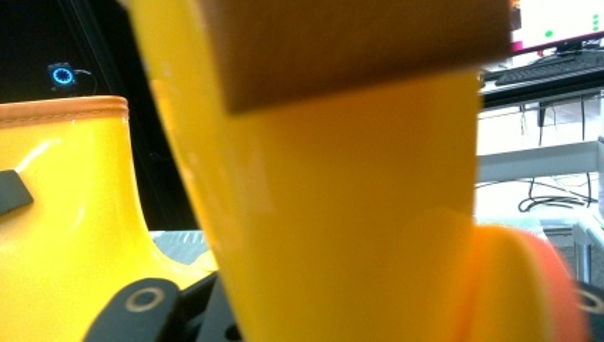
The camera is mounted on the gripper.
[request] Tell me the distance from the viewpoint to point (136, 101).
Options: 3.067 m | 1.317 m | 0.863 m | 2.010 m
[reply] 1.317 m
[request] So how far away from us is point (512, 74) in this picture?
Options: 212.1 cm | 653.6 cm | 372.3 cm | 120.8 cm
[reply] 120.8 cm
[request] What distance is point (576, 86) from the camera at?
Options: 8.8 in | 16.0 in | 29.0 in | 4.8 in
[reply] 29.0 in
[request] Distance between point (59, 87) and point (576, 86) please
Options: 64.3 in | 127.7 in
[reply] 64.3 in
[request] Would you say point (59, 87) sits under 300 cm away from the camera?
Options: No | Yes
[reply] Yes
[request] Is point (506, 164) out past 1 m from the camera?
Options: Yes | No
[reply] Yes
